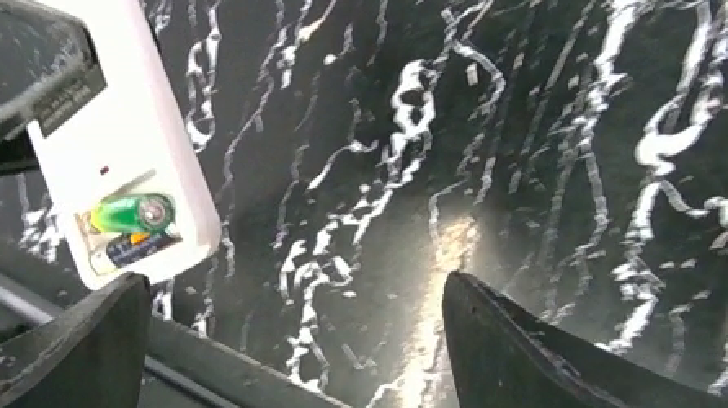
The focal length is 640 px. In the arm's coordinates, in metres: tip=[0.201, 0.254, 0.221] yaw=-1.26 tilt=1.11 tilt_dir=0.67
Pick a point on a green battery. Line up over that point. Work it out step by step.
Green battery: pixel (131, 211)
Where the gripper would land: (543, 288)
Offset right in the image ≈ -0.051 m
Offset up in the image ≈ 0.023 m
Image right, in the arm's axes = (cos(yaw), sin(yaw)) = (cos(-1.26), sin(-1.26)) = (0.306, -0.952)
Image up, in the arm's axes = (-sin(yaw), cos(yaw)) = (0.952, 0.306)
Move = offset right · image right + offset up · image up = -0.051 · (0.306, -0.952) + 0.023 · (0.952, 0.306) = (0.006, 0.056) m
New position = tip + move = (0.201, 0.254) + (0.006, 0.056) = (0.207, 0.310) m
Length of the move = √(0.006² + 0.056²) = 0.056 m
Lined up before the move (within 0.02 m)? 0.056 ≥ 0.02, so no
